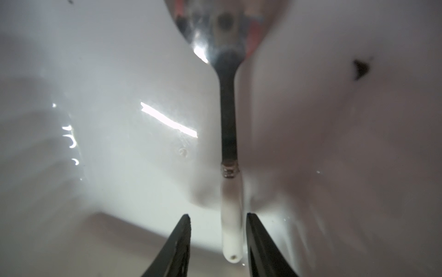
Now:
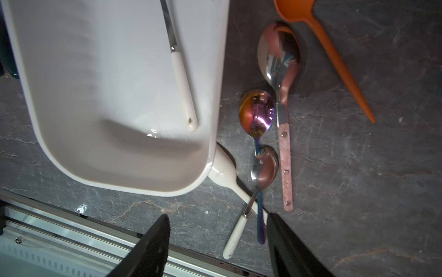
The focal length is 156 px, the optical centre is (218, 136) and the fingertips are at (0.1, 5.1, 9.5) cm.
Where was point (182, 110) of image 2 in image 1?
[223, 241]
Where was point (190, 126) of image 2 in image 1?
[232, 260]
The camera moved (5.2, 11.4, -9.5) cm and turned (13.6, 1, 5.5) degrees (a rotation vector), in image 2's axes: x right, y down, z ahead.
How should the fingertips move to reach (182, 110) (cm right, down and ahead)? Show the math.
Match in image 1: (223, 241)
Lens distortion: small
Corrected for the turn = (223, 241) rotated by (-13.6, -1, -5.5) degrees = (235, 305)
Parallax in y = 305 - 110 = 195 px
Pixels from centre = 305 - 136 = 169 px
Depth = (focal length * move down - pixels from centre * move ahead) / parallax = (156 * 11.4 - 169 * (-9.5)) / 195 = (1778.4 - (-1605.5)) / 195 = 3383.9 / 195 = 17.4 cm
Right of the camera ≈ -4.0 cm
Down from the camera ≈ -2.7 cm
Offset = (right, down, depth) - fingertips = (-4.0, -2.7, 17.4) - (0.1, 5.1, 9.5) = (-4.1, -7.8, 7.9) cm
Between the fingers? no
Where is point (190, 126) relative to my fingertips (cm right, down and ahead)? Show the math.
Match in image 1: (232, 260)
Lens distortion: small
Corrected for the turn = (232, 260) rotated by (-13.6, -1, -5.5) degrees = (250, 333)
Parallax in y = 333 - 126 = 207 px
Pixels from centre = 333 - 136 = 197 px
Depth = (focal length * move down - pixels from centre * move ahead) / parallax = (156 * 11.4 - 197 * (-9.5)) / 207 = (1778.4 - (-1871.5)) / 207 = 3649.9 / 207 = 17.6 cm
Right of the camera = (x - centre x) * depth / focal length = (190 - 218) * 17.6 / 156 = -3.2 cm
Down from the camera = (y - centre y) * depth / focal length = (126 - 136) * 17.6 / 156 = -1.1 cm
Offset = (right, down, depth) - fingertips = (-3.2, -1.1, 17.6) - (0.1, 5.1, 9.5) = (-3.3, -6.2, 8.1) cm
Between the fingers? no
